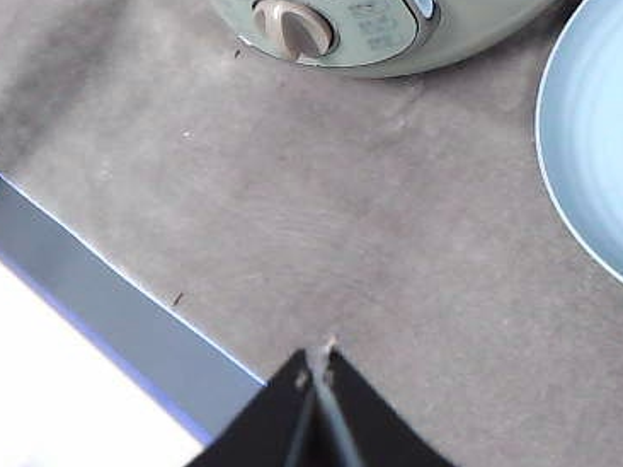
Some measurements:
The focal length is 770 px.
I'd like the distance from the camera to the surface at (223,5). No need to be exact. -> 37 centimeters
From the surface at (397,312), how far is the surface at (598,207)? No need to be exact. -> 11 centimeters
Depth estimate for the surface at (598,207), please. No need to be exact. -> 34 centimeters
Is the surface at (489,86) nearer than 90 centimeters to the camera or not? -> Yes
Pick the nearer of the surface at (274,389) and the surface at (189,234). -> The surface at (274,389)
Please compute the straight-line distance between the surface at (189,234) and the surface at (489,86). No need to be exact. -> 19 centimeters
Work out which of the surface at (397,312) and the surface at (344,454) is closer to the camera. -> The surface at (344,454)
